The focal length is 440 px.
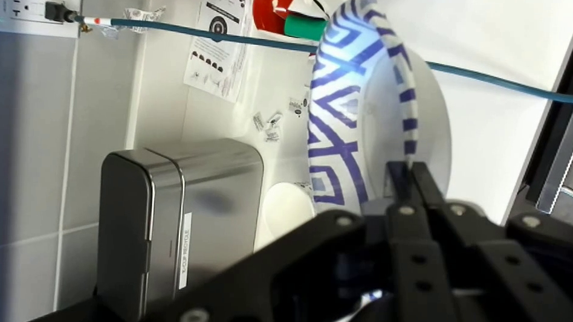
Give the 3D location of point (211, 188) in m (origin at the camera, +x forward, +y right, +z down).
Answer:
(0.656, -0.107, 0.039)

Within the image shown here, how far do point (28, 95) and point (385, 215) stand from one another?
68.4cm

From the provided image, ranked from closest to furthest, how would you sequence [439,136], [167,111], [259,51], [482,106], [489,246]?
[489,246] < [439,136] < [482,106] < [259,51] < [167,111]

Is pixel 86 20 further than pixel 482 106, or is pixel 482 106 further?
pixel 86 20

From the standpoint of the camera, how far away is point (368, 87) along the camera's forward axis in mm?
194

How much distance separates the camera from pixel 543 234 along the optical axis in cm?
11.0

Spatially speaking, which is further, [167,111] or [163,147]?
[167,111]

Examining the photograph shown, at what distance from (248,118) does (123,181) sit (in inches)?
9.05

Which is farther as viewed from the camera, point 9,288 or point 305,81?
point 9,288

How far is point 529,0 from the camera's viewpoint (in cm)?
47.1

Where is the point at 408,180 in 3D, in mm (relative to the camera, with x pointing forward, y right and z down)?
(147, 41, 7)

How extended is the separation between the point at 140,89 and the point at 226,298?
72.9cm

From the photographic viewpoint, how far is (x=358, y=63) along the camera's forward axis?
0.196 metres

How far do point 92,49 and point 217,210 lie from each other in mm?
312

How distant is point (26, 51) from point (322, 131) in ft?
1.925

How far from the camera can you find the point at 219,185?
0.668m

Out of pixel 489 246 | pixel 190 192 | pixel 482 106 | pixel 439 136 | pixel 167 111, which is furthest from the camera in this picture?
pixel 167 111

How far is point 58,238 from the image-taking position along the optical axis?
788 mm

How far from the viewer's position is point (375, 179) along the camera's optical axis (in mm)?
191

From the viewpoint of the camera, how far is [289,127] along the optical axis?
69.9cm

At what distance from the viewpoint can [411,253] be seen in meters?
0.098

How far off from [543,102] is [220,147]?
0.473 m

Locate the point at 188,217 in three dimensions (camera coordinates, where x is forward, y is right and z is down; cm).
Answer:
(63.2, -13.5, 7.7)
